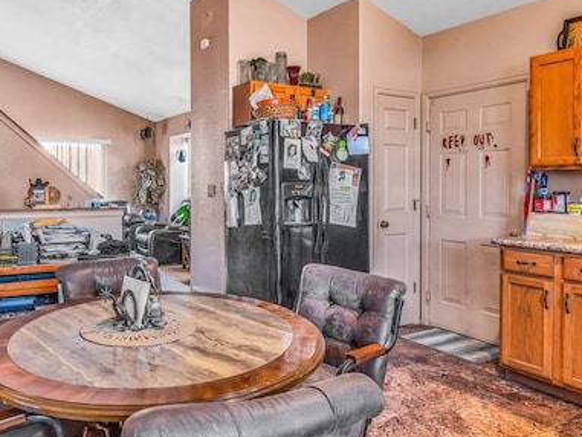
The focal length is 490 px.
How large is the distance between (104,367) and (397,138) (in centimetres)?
377

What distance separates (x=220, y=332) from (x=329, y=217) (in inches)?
85.5

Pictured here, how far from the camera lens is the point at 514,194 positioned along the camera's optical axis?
4.17 m

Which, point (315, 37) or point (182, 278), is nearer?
point (315, 37)

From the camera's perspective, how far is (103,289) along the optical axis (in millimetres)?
2368

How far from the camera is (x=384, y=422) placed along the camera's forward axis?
9.39ft

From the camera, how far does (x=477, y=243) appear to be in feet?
14.6

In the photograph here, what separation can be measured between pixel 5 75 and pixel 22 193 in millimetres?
5455

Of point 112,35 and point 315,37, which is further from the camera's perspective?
point 112,35

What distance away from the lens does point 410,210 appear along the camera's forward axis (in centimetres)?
476

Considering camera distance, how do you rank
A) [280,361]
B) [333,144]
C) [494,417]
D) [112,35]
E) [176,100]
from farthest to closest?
[176,100]
[112,35]
[333,144]
[494,417]
[280,361]

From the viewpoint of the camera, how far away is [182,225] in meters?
7.49

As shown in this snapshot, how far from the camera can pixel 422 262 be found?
191 inches

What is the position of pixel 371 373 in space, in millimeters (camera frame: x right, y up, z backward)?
(299, -594, -2009)

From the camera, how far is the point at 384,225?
15.0 ft

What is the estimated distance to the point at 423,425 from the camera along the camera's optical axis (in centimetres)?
287

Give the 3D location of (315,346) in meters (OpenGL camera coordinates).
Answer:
(0.07, -0.42, -1.69)

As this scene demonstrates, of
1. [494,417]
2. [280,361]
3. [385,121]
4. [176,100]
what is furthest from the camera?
[176,100]

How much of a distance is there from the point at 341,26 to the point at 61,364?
3.85m

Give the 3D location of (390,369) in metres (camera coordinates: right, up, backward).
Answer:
(0.67, -1.04, -3.65)

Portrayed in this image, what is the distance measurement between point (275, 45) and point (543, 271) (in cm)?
284

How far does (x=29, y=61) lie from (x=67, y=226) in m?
6.13

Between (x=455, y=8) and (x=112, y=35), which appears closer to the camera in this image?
(x=455, y=8)
